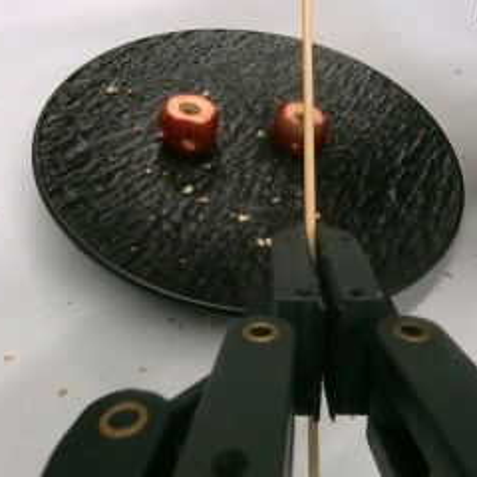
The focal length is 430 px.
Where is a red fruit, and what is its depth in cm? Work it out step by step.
Pixel: (187, 114)
Edges: (187, 94), (187, 154)
Span in pixels = 154 - 94 = 60 px
True span: about 3.1 cm
Depth = focal length * true span / span in pixels = 430 * 3.1 / 60 = 22.2 cm
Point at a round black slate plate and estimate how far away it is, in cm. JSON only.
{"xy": [171, 239], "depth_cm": 17.7}
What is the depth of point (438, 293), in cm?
19.8
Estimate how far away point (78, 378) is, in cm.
15.2
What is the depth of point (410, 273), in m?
0.17
